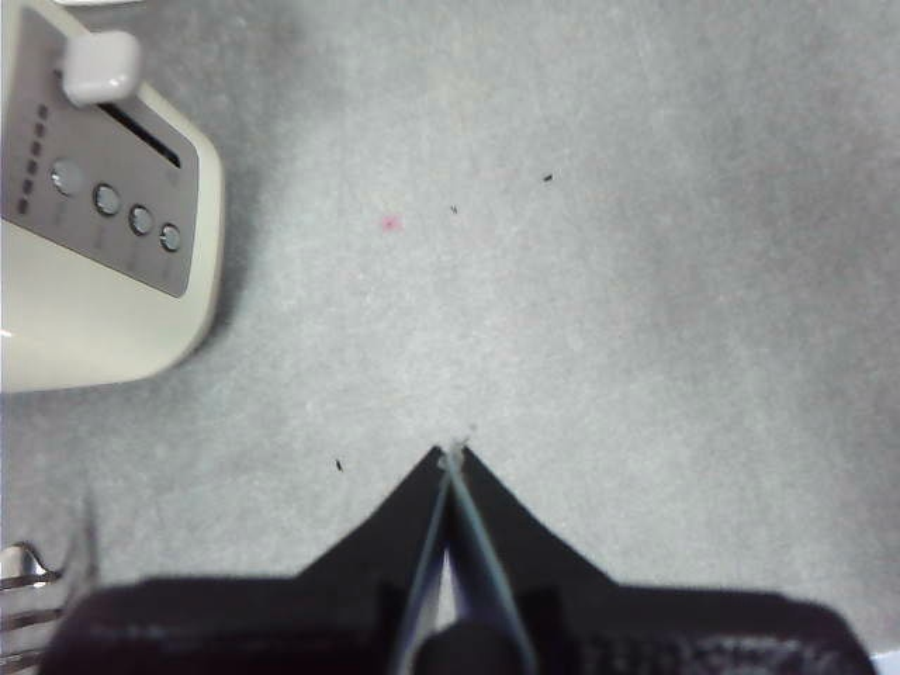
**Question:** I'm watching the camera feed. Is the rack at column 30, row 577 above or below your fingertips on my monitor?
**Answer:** below

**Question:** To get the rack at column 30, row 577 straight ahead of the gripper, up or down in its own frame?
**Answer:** down

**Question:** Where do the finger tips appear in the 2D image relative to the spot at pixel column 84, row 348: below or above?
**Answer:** below

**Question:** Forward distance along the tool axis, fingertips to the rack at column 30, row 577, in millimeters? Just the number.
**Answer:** 148

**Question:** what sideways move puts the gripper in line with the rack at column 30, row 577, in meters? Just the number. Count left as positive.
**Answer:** +0.225

